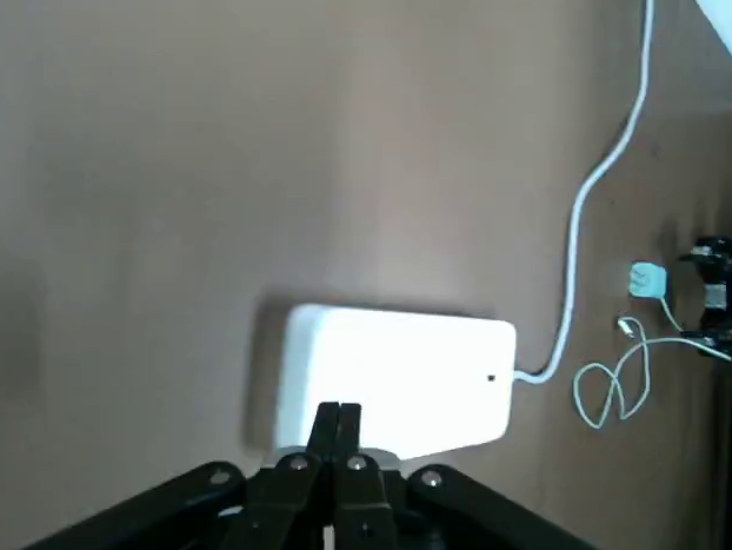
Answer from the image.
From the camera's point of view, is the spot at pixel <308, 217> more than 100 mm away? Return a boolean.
True

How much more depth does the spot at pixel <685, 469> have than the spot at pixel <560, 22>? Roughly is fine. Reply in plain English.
The camera's distance to the spot at pixel <685, 469> is greater than its distance to the spot at pixel <560, 22> by 320 mm.

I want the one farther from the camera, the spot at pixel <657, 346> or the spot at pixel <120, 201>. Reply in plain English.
Measured from the camera, the farther of the spot at pixel <657, 346> and the spot at pixel <120, 201> is the spot at pixel <657, 346>.

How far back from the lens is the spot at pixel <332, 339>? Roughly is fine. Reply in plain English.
The spot at pixel <332, 339> appears at a camera distance of 228 mm.

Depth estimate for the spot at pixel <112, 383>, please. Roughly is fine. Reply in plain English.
Along the camera's viewing axis, the spot at pixel <112, 383> is 191 mm out.

